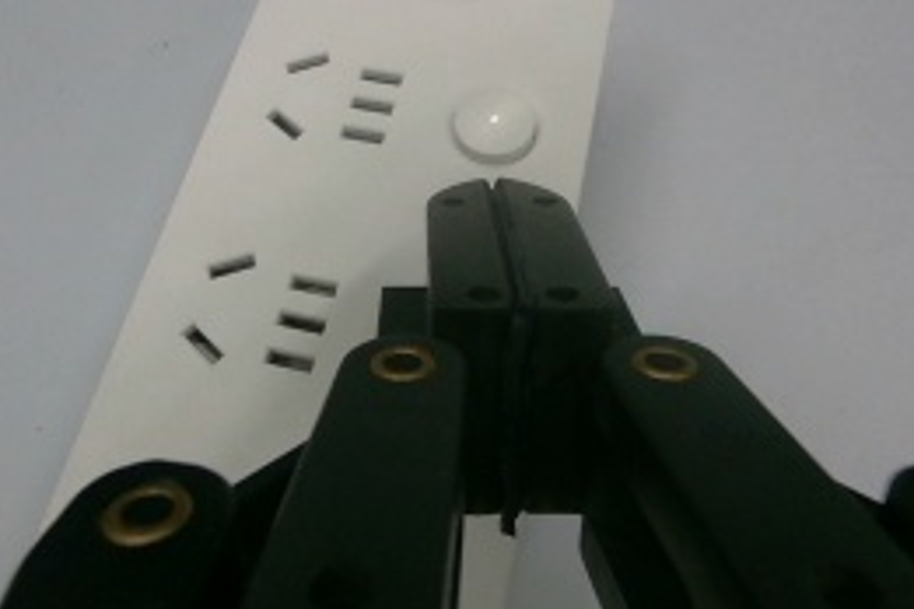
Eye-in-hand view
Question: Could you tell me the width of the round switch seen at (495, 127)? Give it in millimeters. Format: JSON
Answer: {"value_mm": 15}

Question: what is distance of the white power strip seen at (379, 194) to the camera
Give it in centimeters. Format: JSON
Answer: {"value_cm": 13.3}

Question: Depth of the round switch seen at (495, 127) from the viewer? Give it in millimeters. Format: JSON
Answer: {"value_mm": 136}

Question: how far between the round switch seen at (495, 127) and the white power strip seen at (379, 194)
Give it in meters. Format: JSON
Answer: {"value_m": 0.024}

